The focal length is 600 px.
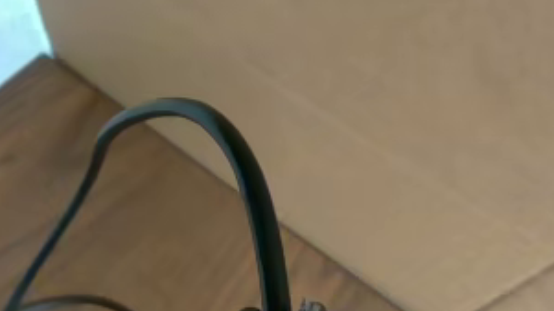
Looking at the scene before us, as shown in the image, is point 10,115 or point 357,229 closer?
point 357,229

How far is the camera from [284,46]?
31.7cm

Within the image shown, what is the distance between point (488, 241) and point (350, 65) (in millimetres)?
132

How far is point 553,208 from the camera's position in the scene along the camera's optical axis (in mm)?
288

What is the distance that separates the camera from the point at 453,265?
0.378 metres

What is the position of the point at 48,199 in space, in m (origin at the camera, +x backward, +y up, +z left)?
(-0.471, -0.035, 0.181)

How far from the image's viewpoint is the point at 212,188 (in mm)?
493

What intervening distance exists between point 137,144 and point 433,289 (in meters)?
0.264

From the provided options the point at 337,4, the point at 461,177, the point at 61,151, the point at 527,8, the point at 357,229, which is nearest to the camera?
the point at 527,8

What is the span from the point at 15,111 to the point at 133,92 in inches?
4.37

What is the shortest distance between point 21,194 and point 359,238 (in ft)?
0.877

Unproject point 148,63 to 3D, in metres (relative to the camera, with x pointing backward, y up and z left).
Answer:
(-0.425, 0.066, 0.092)

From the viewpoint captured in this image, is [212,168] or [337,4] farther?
[212,168]

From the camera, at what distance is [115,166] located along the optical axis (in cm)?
49.3

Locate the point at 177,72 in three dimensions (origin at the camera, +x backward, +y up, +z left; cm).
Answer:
(-40.9, 5.7, 6.8)

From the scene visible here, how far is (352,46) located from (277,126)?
4.25 inches

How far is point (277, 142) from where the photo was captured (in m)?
0.397

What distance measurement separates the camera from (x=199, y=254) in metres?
0.466

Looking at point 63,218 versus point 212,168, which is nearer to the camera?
point 63,218

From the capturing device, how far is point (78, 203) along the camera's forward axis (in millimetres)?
465

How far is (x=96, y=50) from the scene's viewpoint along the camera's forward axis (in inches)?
18.30

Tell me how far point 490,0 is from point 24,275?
0.373 metres

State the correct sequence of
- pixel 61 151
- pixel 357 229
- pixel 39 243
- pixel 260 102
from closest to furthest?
1. pixel 260 102
2. pixel 357 229
3. pixel 39 243
4. pixel 61 151
